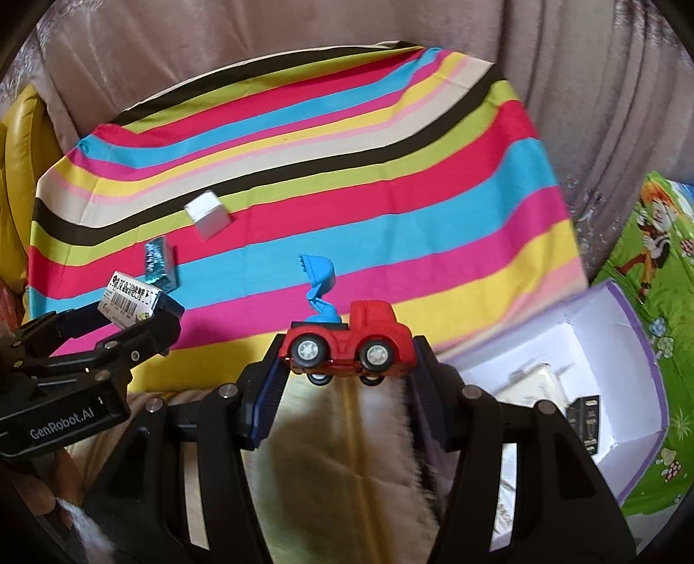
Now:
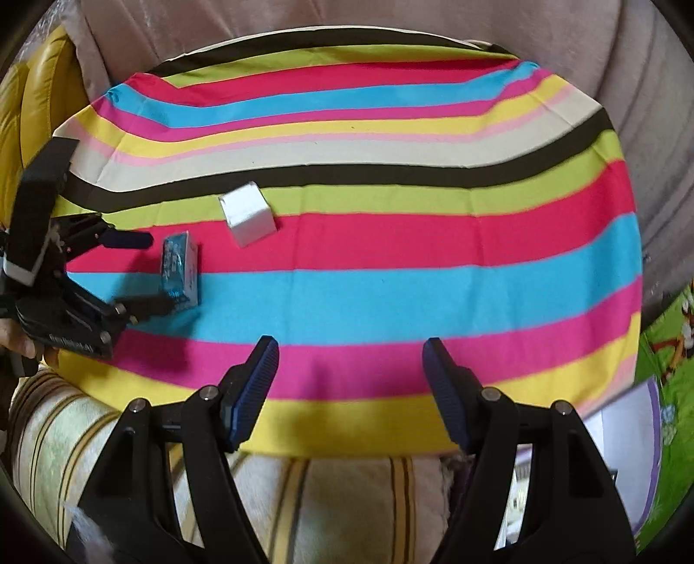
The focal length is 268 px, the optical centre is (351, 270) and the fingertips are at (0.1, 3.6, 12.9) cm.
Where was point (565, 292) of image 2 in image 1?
[478, 217]
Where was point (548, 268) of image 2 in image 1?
[458, 202]
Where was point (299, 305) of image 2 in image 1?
[252, 269]
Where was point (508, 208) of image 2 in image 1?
[418, 167]
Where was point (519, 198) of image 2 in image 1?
[427, 157]
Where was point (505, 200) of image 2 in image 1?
[415, 162]
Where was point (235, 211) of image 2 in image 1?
[197, 211]
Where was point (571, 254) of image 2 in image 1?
[477, 187]
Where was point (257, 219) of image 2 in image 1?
[215, 213]
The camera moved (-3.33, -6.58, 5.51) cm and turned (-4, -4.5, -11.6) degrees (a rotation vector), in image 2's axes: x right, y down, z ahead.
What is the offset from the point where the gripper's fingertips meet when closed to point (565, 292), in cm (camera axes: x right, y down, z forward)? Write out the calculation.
In image 1: (478, 217)
Lens distortion: too large to triangulate
Estimated depth ~ 19.2 cm
Right of the camera ~ 20.2 cm
Down from the camera ~ 2.0 cm
From the fingertips = (right, down, depth) - fingertips = (20.2, 2.0, 19.2) - (0.1, 3.6, 12.9) = (20.1, -1.6, 6.3) cm
If I closed now, would that point be between the fingertips? no
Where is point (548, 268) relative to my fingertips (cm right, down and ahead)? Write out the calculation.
In image 1: (458, 202)
Lens distortion: too large to triangulate
Estimated depth ~ 21.0 cm
Right of the camera ~ 19.3 cm
Down from the camera ~ -0.2 cm
From the fingertips = (right, down, depth) - fingertips = (19.3, -0.2, 21.0) - (0.1, 3.6, 12.9) = (19.2, -3.8, 8.1) cm
If I closed now, would that point be between the fingertips? no
